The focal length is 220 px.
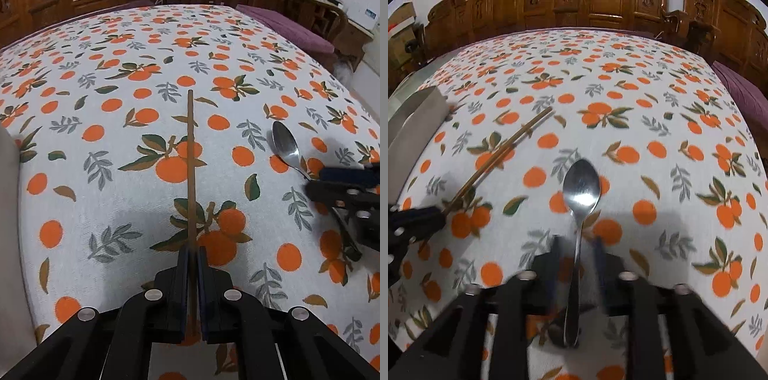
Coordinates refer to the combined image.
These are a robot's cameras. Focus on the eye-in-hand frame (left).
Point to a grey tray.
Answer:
(3, 178)

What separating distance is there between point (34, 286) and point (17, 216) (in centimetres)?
5.9

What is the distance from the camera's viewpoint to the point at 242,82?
0.238 metres

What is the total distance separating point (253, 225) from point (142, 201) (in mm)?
82

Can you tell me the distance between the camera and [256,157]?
18.0 centimetres

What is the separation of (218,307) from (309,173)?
6.27 inches

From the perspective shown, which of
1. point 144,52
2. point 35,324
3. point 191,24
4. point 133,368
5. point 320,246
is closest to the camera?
point 133,368

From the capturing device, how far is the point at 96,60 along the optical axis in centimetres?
24.7

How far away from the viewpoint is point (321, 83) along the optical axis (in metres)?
0.278

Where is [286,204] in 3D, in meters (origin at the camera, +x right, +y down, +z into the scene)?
(0.077, 0.011, 0.160)

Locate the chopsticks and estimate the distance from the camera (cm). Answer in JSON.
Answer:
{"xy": [190, 170], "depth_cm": 16.7}

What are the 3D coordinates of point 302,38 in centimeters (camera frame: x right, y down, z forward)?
(48.2, -66.6, 67.6)

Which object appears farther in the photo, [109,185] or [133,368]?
[109,185]

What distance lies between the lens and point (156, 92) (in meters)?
0.212

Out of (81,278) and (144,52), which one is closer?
(81,278)

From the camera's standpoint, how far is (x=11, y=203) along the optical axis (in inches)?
5.03

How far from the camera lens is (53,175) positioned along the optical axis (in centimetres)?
15.5

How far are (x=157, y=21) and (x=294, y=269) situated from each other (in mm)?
474

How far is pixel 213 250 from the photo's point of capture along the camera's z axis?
5.47 inches
